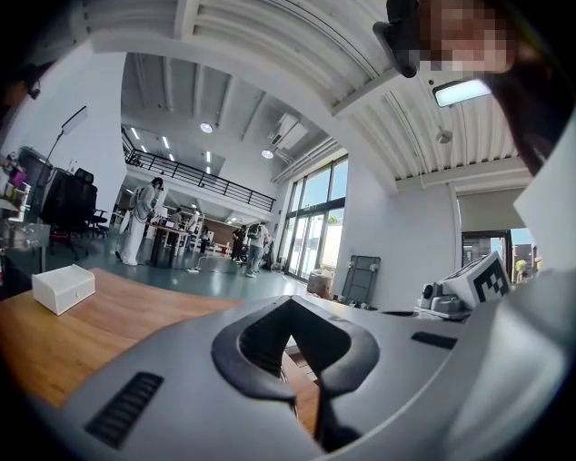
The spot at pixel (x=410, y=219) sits 194.8 cm from the camera.
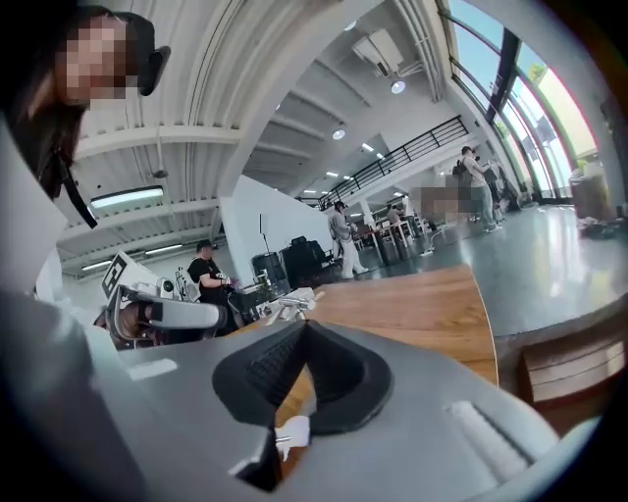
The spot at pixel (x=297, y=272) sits 332.4 cm from the camera.
